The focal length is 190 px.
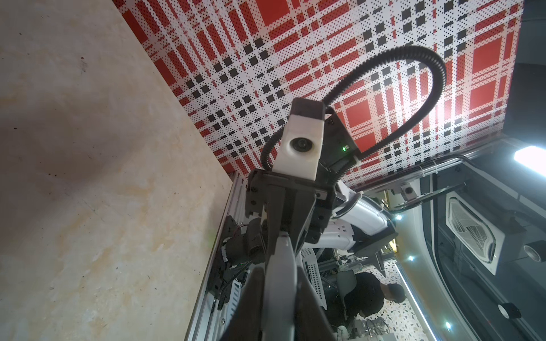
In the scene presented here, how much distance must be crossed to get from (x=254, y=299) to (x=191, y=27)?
631 millimetres

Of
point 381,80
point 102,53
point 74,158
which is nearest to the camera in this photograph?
point 74,158

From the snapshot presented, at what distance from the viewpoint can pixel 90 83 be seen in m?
0.317

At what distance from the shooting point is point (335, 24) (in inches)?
20.03

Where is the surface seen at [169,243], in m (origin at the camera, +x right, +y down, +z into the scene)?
(-0.196, 0.128, 0.350)

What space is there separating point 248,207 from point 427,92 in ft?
2.213

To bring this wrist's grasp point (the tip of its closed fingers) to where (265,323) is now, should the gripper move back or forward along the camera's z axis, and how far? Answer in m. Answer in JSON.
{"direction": "back", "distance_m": 0.029}

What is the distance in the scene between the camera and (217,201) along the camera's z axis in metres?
0.540

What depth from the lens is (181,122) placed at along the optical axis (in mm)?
512

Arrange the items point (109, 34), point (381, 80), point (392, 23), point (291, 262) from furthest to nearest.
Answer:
point (381, 80) > point (392, 23) > point (109, 34) > point (291, 262)

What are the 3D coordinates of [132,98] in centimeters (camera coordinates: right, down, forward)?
(-29.2, -13.3, 38.8)

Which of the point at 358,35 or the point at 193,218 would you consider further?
the point at 358,35

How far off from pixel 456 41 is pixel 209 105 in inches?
28.72

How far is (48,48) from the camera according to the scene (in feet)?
0.910

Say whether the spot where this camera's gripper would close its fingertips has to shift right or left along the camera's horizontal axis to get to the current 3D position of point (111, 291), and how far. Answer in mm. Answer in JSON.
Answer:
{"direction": "left", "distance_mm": 213}

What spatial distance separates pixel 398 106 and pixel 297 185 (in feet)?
1.941

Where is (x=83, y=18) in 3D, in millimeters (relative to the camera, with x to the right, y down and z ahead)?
(-350, -254, 346)

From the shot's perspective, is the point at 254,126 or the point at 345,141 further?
the point at 254,126

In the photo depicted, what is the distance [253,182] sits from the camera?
0.691ft

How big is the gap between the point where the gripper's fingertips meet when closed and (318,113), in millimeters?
122

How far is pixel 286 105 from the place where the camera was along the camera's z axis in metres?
0.615

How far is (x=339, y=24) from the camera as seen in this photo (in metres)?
0.509

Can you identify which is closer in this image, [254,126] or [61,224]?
[61,224]

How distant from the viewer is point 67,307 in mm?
207

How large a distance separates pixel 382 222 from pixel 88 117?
0.577m

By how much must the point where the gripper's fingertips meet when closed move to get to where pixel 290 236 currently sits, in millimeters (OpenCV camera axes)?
(13, 5, 76)

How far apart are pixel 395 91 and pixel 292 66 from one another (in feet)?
1.082
